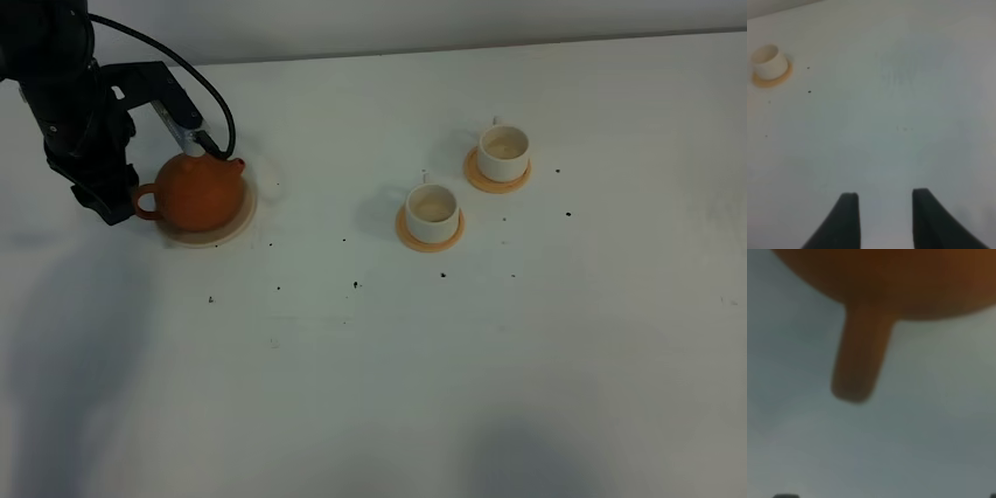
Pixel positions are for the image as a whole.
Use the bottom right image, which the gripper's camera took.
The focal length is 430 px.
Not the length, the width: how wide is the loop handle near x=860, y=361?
18 millimetres
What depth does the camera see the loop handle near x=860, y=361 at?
169 millimetres
